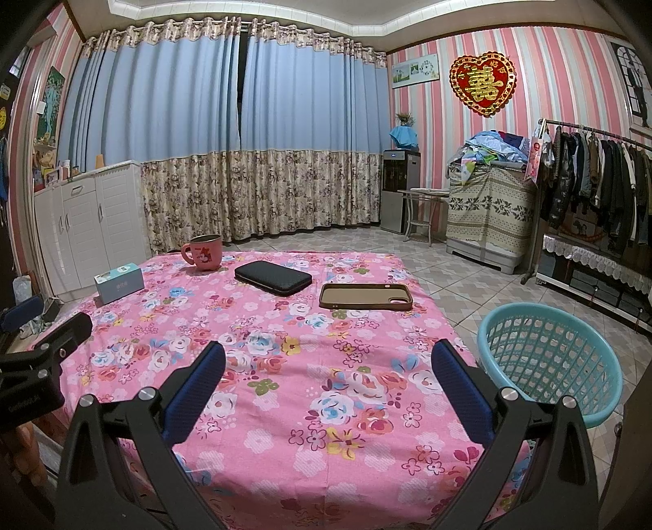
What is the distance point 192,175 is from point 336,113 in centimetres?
176.0

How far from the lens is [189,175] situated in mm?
2023

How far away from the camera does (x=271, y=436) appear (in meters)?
0.17

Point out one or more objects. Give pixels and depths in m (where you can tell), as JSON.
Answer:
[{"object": "table", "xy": [285, 457], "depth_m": 0.152}, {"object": "teal basket", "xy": [548, 363]}]

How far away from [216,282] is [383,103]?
3390mm

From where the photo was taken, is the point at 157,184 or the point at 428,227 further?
the point at 428,227

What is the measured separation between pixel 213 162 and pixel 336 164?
141.0cm

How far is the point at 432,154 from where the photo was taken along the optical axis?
258.4 centimetres

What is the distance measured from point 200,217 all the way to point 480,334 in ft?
8.19

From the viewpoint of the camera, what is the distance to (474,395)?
6.7cm

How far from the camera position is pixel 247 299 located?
0.40 m

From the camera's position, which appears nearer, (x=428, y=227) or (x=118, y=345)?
(x=118, y=345)

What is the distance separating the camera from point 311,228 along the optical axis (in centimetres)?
292.6

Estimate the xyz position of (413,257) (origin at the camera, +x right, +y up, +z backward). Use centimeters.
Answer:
(75.2, 9.2, -211.3)

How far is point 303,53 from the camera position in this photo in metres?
2.10

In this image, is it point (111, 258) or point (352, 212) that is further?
point (352, 212)

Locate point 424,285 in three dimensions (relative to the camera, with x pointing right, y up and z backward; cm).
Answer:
(63.6, -11.8, -156.5)

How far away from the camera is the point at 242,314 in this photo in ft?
1.18
